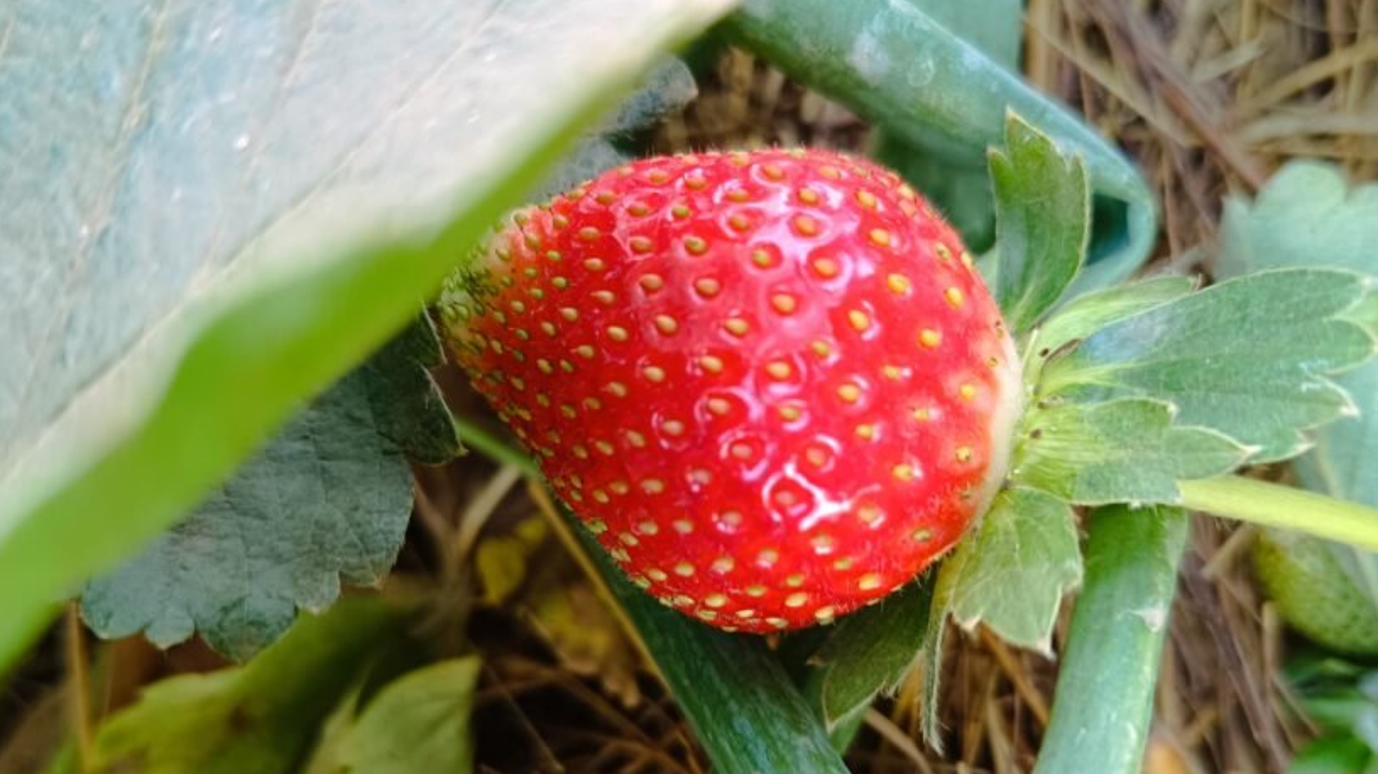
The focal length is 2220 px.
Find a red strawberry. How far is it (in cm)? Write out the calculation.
Pixel: (746, 376)
Endpoints: (470, 271), (1000, 479)
Span in the image = sqrt((1000 - 470)**2 + (479 - 271)**2) = 569 px
True span ~ 3.8 cm
Depth = focal length * true span / span in the image = 2220 * 3.8 / 569 = 14.8 cm
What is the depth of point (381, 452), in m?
0.15
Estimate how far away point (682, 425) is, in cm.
14.7
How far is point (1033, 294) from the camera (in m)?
0.15
